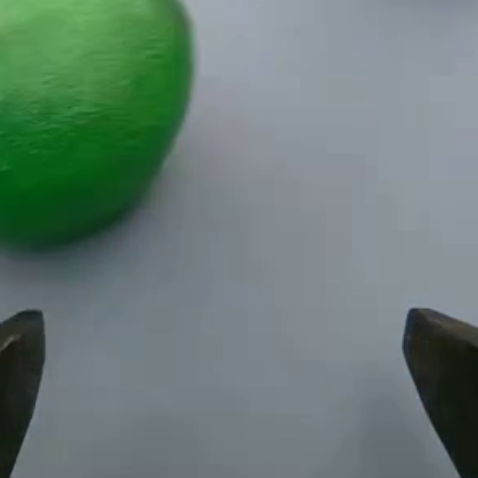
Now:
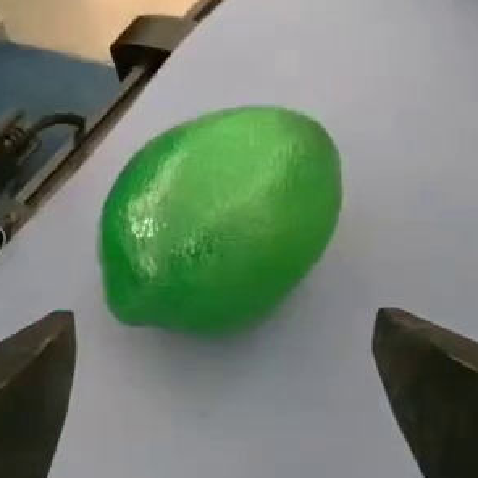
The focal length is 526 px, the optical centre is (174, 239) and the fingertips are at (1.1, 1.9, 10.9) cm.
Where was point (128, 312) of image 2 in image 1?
out of view
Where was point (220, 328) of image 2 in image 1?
[42, 235]
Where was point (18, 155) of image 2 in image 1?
out of view
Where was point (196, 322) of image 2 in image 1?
[9, 225]
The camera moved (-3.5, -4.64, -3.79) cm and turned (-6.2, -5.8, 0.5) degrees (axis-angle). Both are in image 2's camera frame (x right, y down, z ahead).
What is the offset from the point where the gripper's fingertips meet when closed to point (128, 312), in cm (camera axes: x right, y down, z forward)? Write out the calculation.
Match in image 1: out of view, so can't triangulate
Depth: about 15.6 cm
Right of the camera = (x - centre x) * depth / focal length = (128 - 174) * 15.6 / 526 = -1.4 cm
Down from the camera = (y - centre y) * depth / focal length = (312 - 239) * 15.6 / 526 = 2.2 cm
Offset = (right, down, depth) - fingertips = (-1.4, 2.2, 15.6) - (1.1, 1.9, 10.9) = (-2.5, 0.3, 4.7) cm
Between the fingers? no
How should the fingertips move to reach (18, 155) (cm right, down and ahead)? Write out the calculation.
Match in image 1: out of view, so can't triangulate
Depth: about 21.3 cm
Right of the camera = (x - centre x) * depth / focal length = (18 - 174) * 21.3 / 526 = -6.3 cm
Down from the camera = (y - centre y) * depth / focal length = (155 - 239) * 21.3 / 526 = -3.4 cm
Offset = (right, down, depth) - fingertips = (-6.3, -3.4, 21.3) - (1.1, 1.9, 10.9) = (-7.4, -5.3, 10.4) cm
Between the fingers? no
